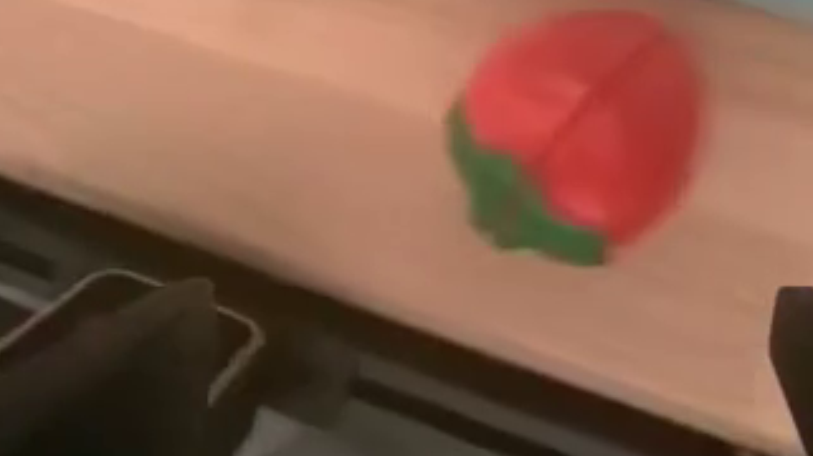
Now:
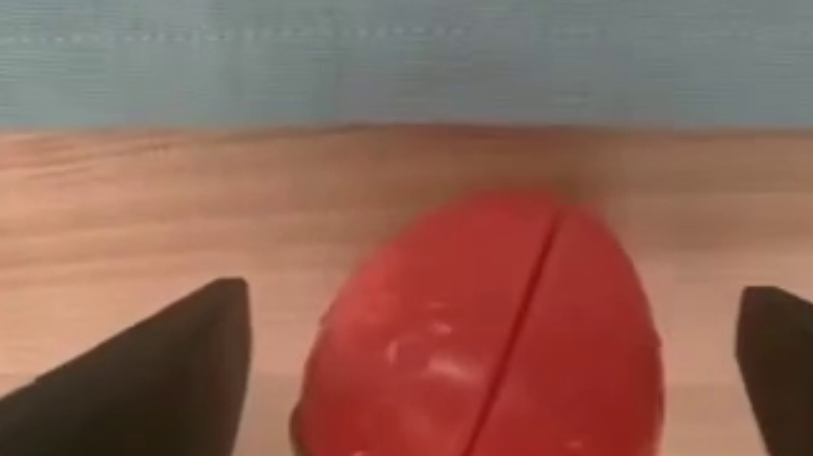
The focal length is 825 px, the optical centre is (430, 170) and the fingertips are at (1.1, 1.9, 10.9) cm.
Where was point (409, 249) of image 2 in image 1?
[557, 27]
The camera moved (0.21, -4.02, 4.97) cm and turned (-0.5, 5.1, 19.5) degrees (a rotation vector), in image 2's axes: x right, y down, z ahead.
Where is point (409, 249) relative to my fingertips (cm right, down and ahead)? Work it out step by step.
Match in image 1: (557, 27)
Lens distortion: small
Corrected for the turn = (557, 27) rotated by (0.5, -5.1, -19.5) degrees = (428, -1)
Disparity in y = -1 − 249 = -250 px
Pixels from centre = -1 − 170 = -171 px
Depth = (focal length × move down − pixels from centre × move ahead) / disparity = (825 × (-4.02) − (-171) × 4.97) / (-250) = (-3316.5 − (-849.87)) / (-250) = -2466.63 / (-250) = 9.9 cm
Right of the camera = (x − centre x) × depth / focal length = (409 − 430) × 9.9 / 825 = -0.3 cm
Down from the camera = (y − centre y) × depth / focal length = (249 − 170) × 9.9 / 825 = 0.9 cm
Offset = (right, down, depth) − fingertips = (-0.3, 0.9, 9.9) − (1.1, 1.9, 10.9) = (-1.4, -1.0, -1.0) cm
Between the fingers? maybe
